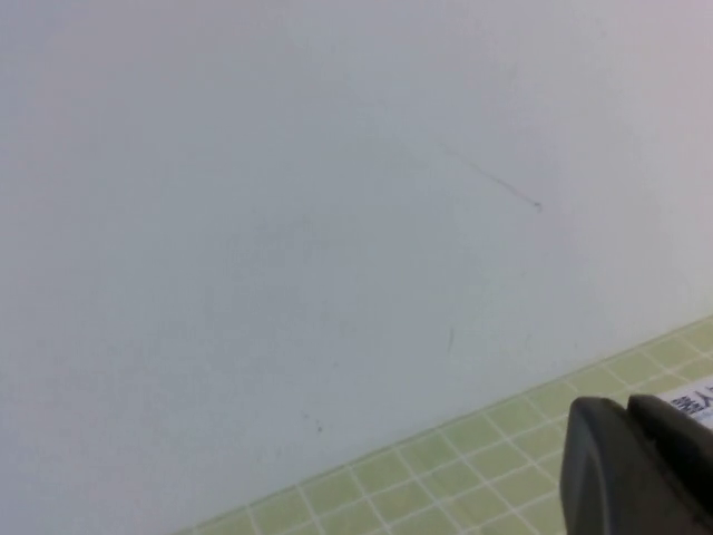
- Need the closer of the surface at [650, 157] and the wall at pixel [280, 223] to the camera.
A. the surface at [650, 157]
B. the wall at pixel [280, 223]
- B
